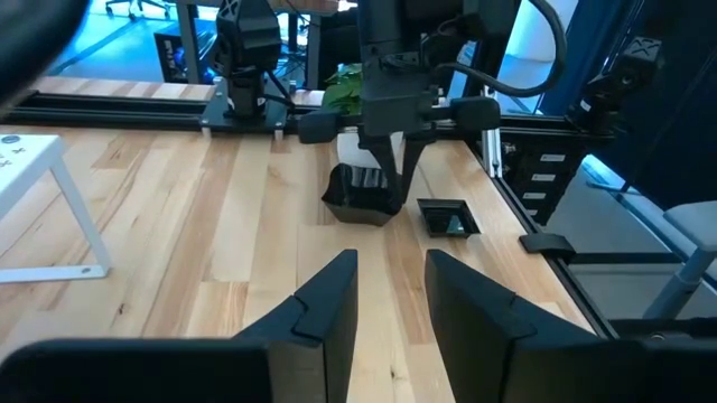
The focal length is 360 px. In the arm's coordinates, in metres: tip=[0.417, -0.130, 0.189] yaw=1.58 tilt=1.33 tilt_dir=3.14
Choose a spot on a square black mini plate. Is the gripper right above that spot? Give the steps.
Square black mini plate: at (446, 214)
Going straight down, the gripper lands: below the picture
Error right in the picture ≈ 0.101 m
Error up in the picture ≈ 0.279 m
Picture right, in the arm's axes = (cos(yaw), sin(yaw)) = (cos(1.58), sin(1.58)) = (-0.009, 1.000)
Picture up, in the arm's axes = (-sin(yaw), cos(yaw)) = (-1.000, -0.009)
Move = error right × picture right + error up × picture up = 0.101 × (-0.009, 1.000) + 0.279 × (-1.000, -0.009) = (-0.280, 0.098) m
Target = tip + move = (0.417, -0.130) + (-0.280, 0.098) = (0.137, -0.032) m
Distance to move = √((-0.280)² + 0.098²) = 0.297 m
Lined up (within 0.02 m)? 0.297 ≥ 0.02, so no
